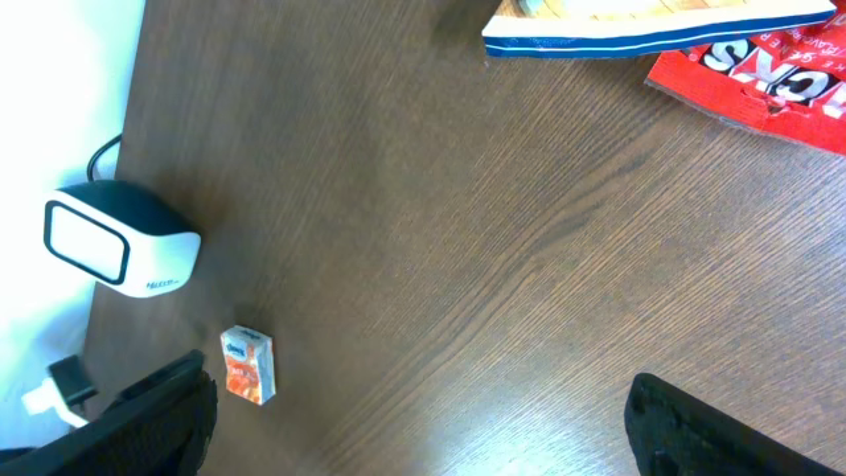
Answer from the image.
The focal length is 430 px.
**How much length does the orange packet have (m)? Round it.**
~0.08 meters

